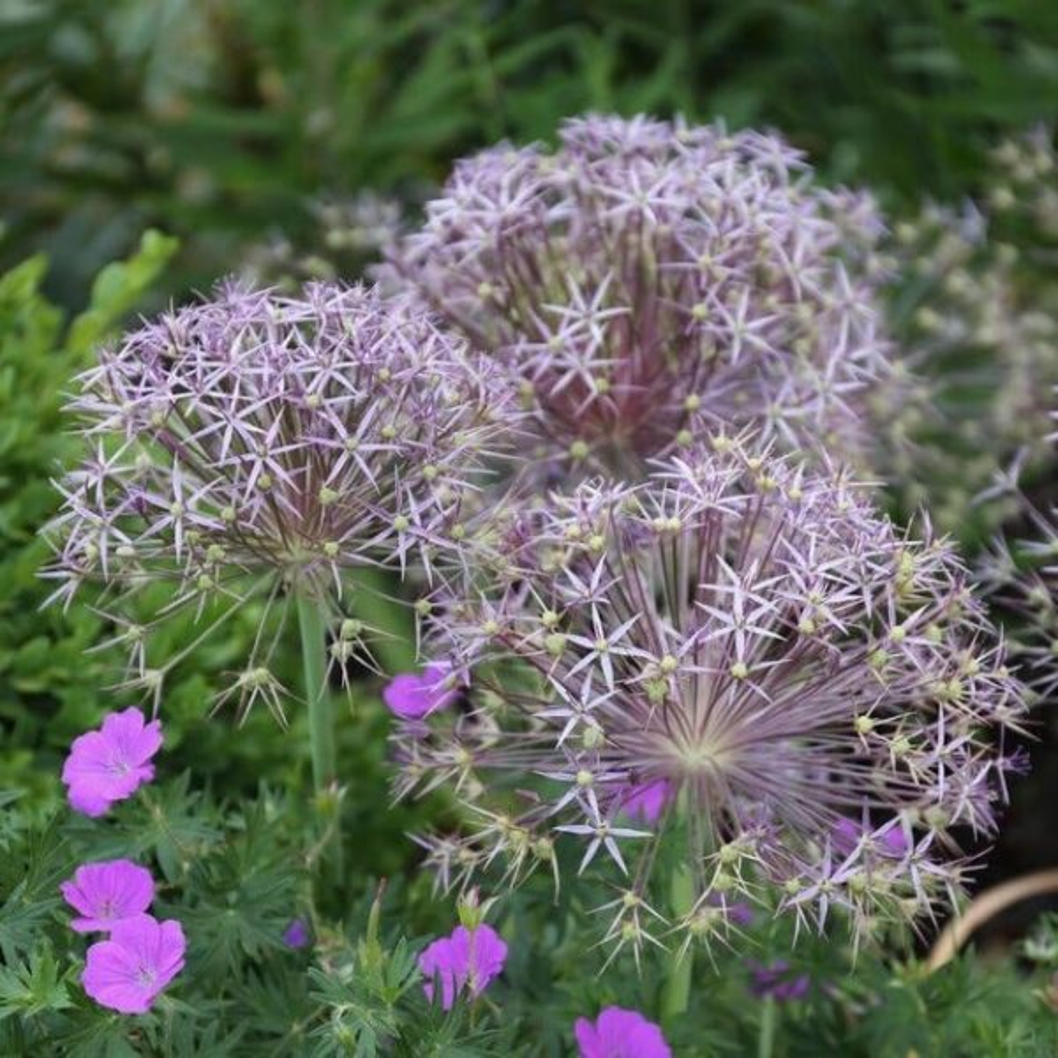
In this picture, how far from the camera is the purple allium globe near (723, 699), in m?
0.845

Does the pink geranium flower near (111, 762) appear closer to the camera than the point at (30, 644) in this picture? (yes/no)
Yes

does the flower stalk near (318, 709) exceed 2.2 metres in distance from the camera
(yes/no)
No

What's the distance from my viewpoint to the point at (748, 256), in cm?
97.8

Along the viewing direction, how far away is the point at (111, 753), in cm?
84.2

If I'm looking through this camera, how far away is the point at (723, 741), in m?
0.854

